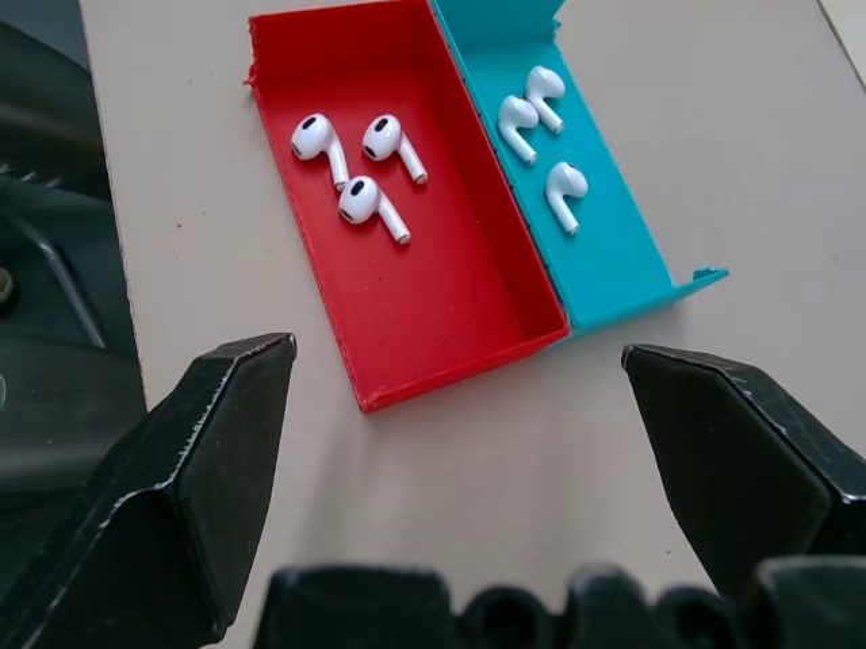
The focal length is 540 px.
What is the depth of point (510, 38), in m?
0.250
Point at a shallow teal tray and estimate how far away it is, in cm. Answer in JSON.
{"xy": [609, 269], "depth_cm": 22.7}
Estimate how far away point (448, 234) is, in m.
0.215
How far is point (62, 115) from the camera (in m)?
0.423
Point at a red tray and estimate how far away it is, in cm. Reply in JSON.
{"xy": [447, 307], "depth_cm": 20.6}
